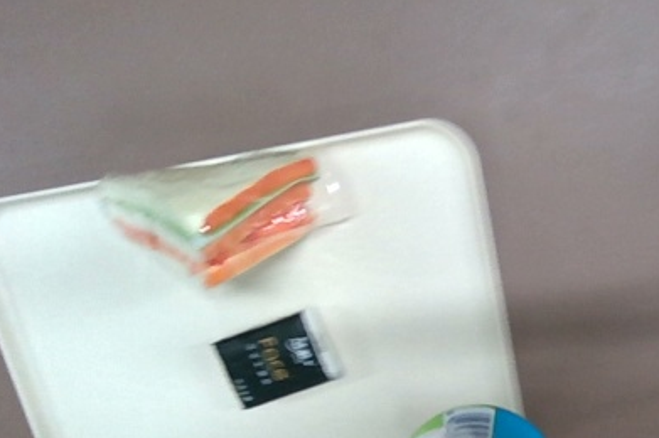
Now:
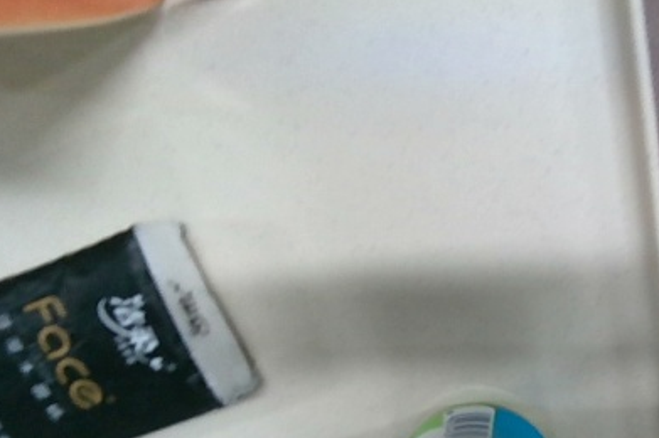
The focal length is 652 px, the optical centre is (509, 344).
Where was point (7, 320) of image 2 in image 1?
[252, 346]
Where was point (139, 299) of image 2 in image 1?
[303, 338]
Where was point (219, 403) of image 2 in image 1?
[329, 379]
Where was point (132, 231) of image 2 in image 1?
[301, 312]
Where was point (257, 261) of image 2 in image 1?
[344, 322]
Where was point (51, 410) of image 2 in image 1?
[265, 381]
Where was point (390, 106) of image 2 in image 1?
[398, 264]
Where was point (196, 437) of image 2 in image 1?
[313, 395]
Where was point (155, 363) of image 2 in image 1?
[308, 363]
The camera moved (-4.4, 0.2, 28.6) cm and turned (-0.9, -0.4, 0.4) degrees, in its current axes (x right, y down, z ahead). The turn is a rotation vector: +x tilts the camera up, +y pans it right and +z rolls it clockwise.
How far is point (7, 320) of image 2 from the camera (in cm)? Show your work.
In image 1: (252, 346)
Lens distortion: too large to triangulate
Estimated depth ≈ 17.2 cm
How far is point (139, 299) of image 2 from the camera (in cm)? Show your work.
In image 1: (303, 338)
Lens distortion: small
Corrected for the turn = (303, 338) rotated by (0.9, 0.4, -0.4) degrees = (308, 329)
Parallax in x = 308 − 139 = 169 px
Pixels from centre = 308 − 509 = -201 px
Depth = (focal length × move right − pixels from centre × move ahead) / parallax = (652 × (-4.4) − (-201) × 28.6) / 169 = (-2868.8 − (-5748.6)) / 169 = 2879.8 / 169 = 17.0 cm
